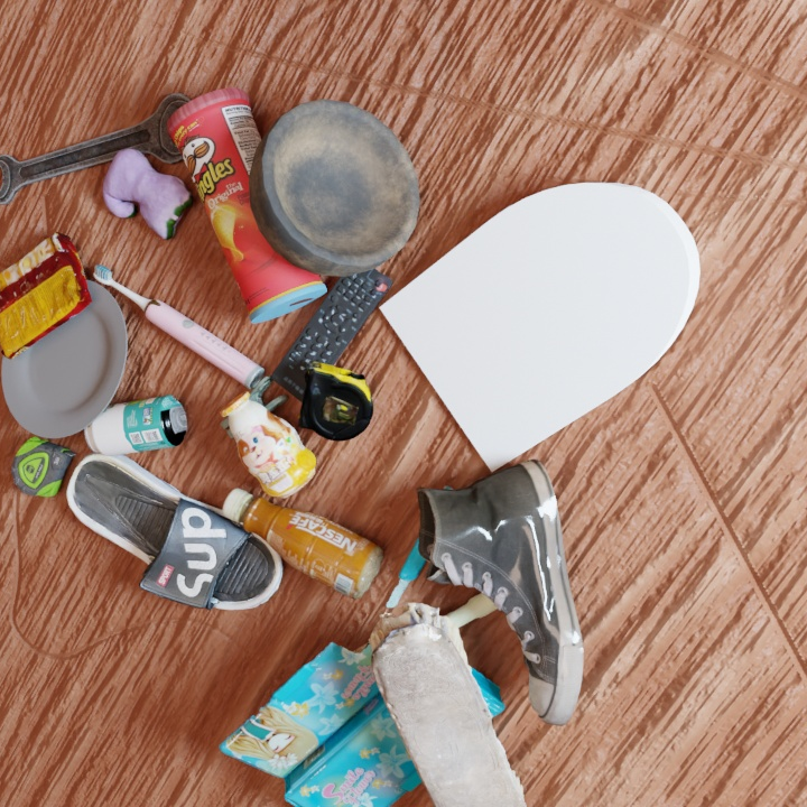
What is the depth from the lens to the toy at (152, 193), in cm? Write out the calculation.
Edges: (107, 172), (184, 213)
Physical size across the line of sight: about 9.1 cm
Apparent size = sqrt((184 - 107)^2 + (213 - 172)^2) = 87 px
Focal length: about 1030 px
Depth = focal length * physical size / apparent size = 1030 * 9.1 / 87 = 107.7 cm
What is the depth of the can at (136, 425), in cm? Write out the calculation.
Edges: (85, 435), (187, 418)
Physical size across the line of sight: about 11.0 cm
Apparent size = sqrt((187 - 85)^2 + (435 - 418)^2) = 103 px
Depth = focal length * physical size / apparent size = 1030 * 11.0 / 103 = 110.0 cm
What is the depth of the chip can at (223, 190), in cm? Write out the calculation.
Edges: (199, 96), (293, 312)
Physical size across the line of sight: about 23.1 cm
Apparent size = sqrt((293 - 199)^2 + (312 - 96)^2) = 236 px
Depth = focal length * physical size / apparent size = 1030 * 23.1 / 236 = 100.8 cm
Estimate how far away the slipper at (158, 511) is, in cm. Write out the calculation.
Edges: (68, 480), (268, 599)
Physical size across the line of sight: about 24.7 cm
Apparent size = sqrt((268 - 68)^2 + (599 - 480)^2) = 233 px
Depth = focal length * physical size / apparent size = 1030 * 24.7 / 233 = 109.2 cm
